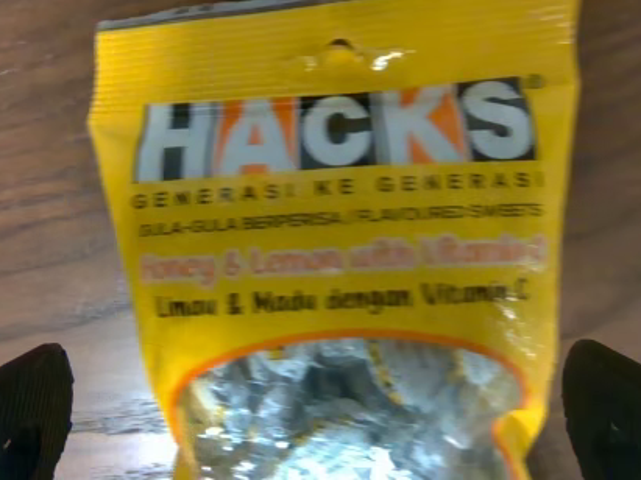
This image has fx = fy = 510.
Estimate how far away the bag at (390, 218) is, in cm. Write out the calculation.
Physical span ≈ 9.8 cm
Edge pixels: (113, 218), (560, 218)
Span in pixels = 560 − 113 = 447 px
Depth = focal length × physical span ÷ span in pixels = 510 × 9.8 ÷ 447 = 11.2 cm
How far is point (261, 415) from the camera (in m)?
0.107
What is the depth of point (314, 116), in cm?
11.2
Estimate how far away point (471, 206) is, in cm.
10.4
